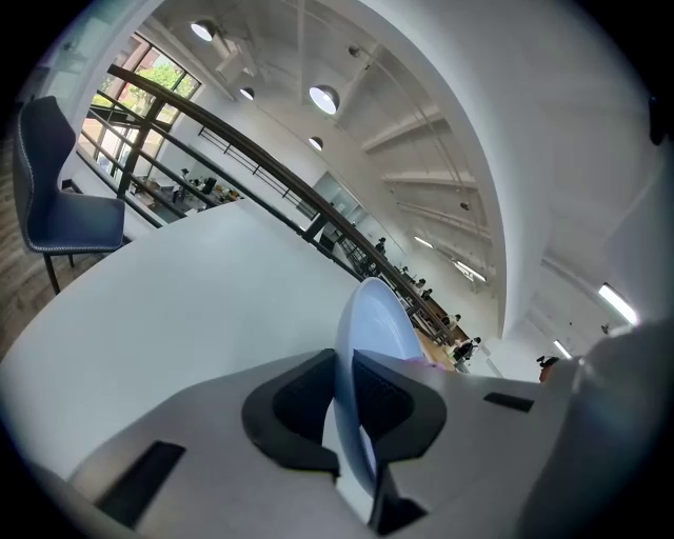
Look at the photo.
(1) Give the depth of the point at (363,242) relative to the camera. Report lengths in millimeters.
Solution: I'd say 1037 millimeters.
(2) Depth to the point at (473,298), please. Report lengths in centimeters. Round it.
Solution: 436 centimeters, roughly.
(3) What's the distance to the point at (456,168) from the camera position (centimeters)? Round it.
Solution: Roughly 268 centimeters.
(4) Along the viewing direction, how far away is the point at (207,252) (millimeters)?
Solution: Maybe 279 millimeters.
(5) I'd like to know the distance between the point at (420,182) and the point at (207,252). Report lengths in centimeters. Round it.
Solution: Somewhere around 541 centimeters.
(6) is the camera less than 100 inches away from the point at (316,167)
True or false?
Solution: false
